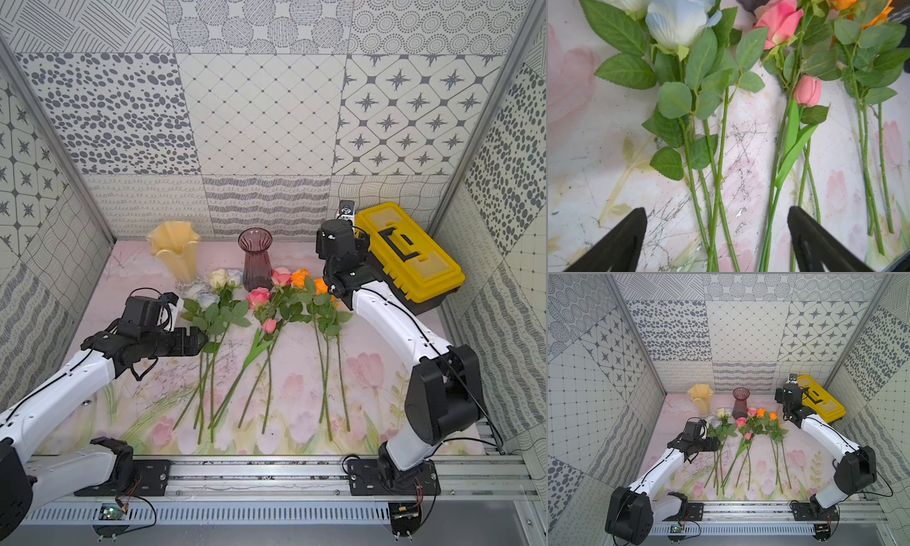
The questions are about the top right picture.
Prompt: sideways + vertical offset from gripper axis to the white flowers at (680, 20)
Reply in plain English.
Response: 32 mm to the left and 102 mm up in the end effector's frame.

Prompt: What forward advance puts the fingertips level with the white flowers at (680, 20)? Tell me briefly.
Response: 99 mm along the approach axis.

